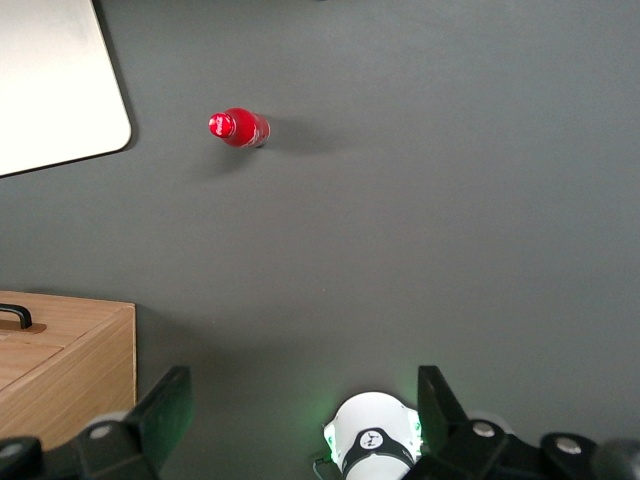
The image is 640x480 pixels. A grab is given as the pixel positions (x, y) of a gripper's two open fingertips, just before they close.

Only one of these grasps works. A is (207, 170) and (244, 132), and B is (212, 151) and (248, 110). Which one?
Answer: B

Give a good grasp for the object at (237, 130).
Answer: [[222, 101], [234, 151]]

